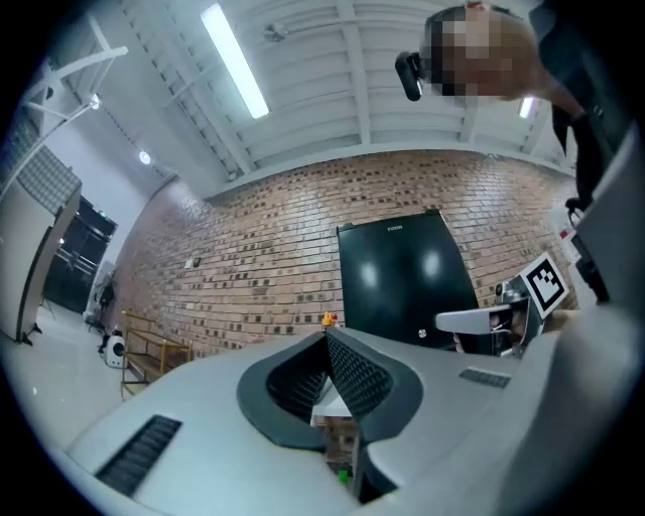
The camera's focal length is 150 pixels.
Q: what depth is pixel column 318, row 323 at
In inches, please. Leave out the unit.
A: 31.0
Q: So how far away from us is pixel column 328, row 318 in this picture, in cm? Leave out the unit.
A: 49.8
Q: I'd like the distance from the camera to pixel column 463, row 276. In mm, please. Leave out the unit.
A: 370
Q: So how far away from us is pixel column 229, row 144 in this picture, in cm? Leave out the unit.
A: 140.1
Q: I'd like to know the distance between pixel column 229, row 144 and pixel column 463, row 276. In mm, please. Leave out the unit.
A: 2335
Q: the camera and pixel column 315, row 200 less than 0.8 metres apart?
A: No.
